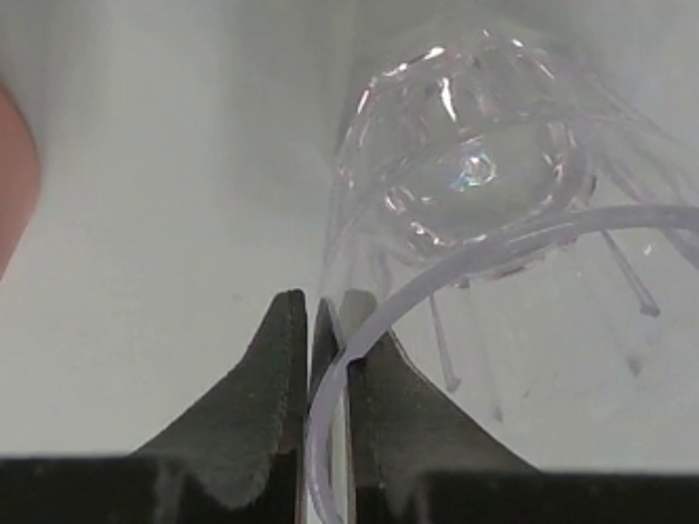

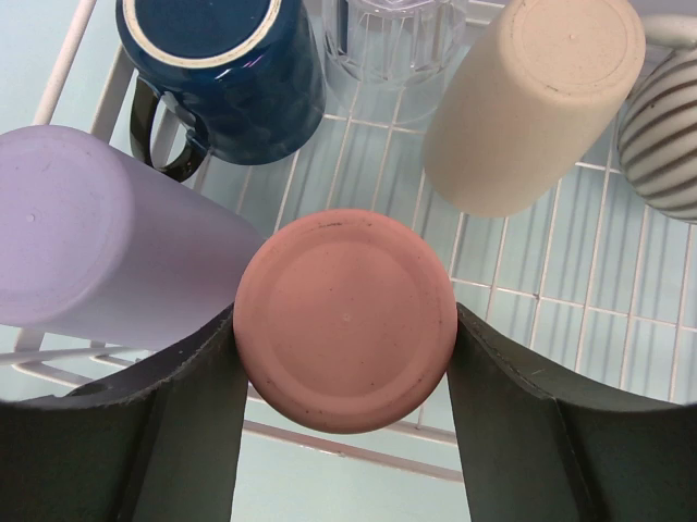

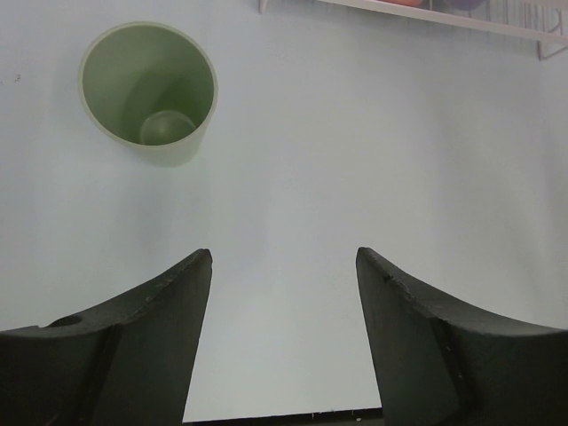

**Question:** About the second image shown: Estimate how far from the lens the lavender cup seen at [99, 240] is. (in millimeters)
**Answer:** 117

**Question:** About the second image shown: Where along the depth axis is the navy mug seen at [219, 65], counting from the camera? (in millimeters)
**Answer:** 176

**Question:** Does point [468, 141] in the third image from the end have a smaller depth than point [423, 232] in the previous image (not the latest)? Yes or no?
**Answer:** Yes.

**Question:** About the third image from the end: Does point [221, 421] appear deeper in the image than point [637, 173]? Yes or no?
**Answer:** No.

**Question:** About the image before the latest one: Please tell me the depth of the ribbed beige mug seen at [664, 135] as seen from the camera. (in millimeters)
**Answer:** 200

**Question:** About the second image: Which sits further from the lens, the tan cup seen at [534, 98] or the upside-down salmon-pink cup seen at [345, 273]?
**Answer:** tan cup

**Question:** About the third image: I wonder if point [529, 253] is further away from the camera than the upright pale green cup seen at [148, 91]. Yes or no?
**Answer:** Yes.

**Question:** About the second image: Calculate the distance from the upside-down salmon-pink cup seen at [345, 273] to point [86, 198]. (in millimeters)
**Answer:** 76

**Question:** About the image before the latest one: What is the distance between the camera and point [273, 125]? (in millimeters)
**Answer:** 224

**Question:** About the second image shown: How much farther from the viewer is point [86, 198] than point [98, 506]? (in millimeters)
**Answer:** 59

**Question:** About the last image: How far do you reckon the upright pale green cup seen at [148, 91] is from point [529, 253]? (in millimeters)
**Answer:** 483

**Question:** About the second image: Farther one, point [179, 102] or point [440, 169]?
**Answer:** point [440, 169]

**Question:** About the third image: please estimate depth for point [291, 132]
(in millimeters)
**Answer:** 380

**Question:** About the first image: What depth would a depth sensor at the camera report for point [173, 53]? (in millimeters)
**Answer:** 182

